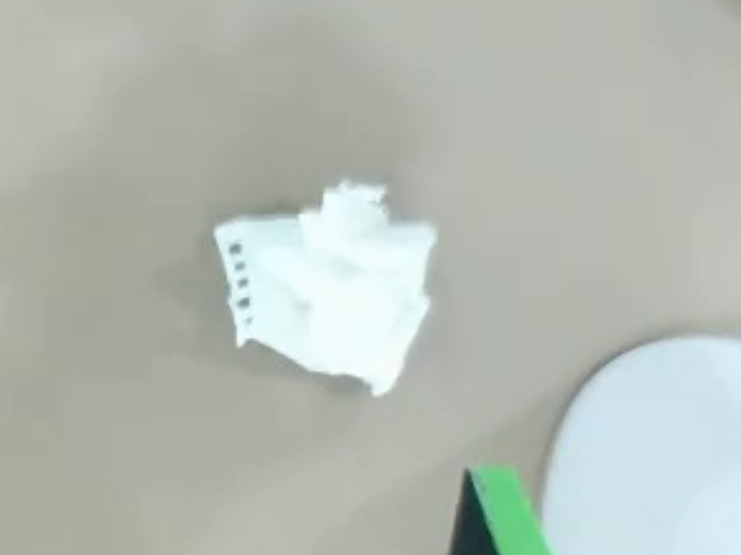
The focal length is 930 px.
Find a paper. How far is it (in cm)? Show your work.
Location: (329, 281)
Edge pixels: (215, 232), (426, 307)
Apparent span = sqrt((426 - 215)**2 + (307 - 232)**2) = 224 px
Actual span ~ 8.2 cm
Distance from the camera = focal length * actual span / apparent span = 930 * 8.2 / 224 = 34.0 cm
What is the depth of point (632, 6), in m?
0.329
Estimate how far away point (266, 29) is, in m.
0.315
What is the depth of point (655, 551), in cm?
28.5
